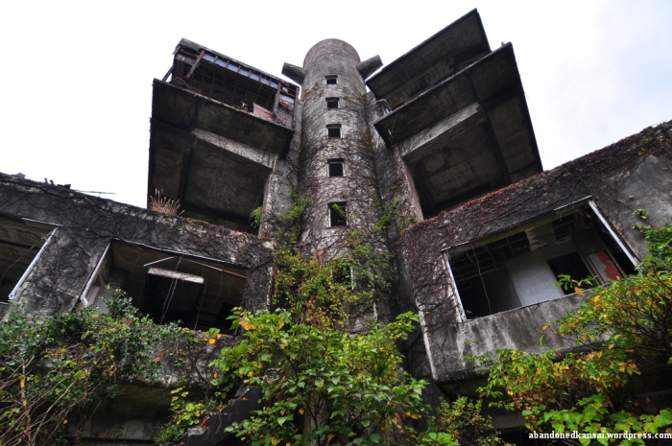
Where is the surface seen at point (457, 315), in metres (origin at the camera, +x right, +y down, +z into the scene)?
(2.93, 2.22, 8.41)

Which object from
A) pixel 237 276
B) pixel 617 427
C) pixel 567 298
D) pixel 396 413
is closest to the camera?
pixel 617 427

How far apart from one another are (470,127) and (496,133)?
49.3 inches

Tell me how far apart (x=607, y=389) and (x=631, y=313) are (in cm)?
190

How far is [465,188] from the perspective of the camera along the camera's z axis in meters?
15.9

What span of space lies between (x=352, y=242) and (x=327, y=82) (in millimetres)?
12390

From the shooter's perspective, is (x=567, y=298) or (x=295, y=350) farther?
(x=567, y=298)

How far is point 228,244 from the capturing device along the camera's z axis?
10.8 meters

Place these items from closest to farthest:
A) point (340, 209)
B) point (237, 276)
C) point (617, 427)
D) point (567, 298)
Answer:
point (617, 427) < point (567, 298) < point (237, 276) < point (340, 209)

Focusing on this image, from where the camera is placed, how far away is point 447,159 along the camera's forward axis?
14.7m

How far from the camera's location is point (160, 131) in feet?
45.6

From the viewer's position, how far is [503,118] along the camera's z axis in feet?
44.2

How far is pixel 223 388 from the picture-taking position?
300 inches

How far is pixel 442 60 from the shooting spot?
1733cm

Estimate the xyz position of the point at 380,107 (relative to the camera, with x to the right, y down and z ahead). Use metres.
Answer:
(2.34, -6.04, 18.28)

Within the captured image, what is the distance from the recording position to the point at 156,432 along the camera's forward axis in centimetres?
780

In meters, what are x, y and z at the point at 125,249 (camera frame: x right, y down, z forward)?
(-5.96, 0.76, 9.87)

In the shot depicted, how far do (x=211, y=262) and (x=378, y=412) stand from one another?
7.07m

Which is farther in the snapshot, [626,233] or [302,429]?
[626,233]

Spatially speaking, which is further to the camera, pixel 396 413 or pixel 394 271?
pixel 394 271

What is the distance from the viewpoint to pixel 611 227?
7.76 metres

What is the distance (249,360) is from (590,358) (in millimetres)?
5363

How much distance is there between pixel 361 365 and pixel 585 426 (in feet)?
10.9
